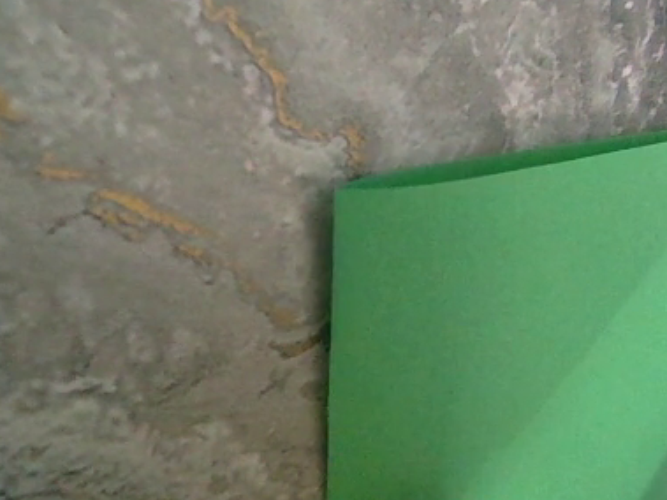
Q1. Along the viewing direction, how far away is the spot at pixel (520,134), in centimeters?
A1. 8.1cm

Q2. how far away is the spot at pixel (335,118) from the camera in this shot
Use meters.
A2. 0.066m

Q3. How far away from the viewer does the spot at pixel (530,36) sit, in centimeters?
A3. 7.7cm

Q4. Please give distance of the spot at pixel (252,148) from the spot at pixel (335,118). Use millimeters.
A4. 9mm

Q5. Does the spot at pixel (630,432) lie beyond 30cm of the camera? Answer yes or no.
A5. no

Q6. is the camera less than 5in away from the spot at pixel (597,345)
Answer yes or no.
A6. yes

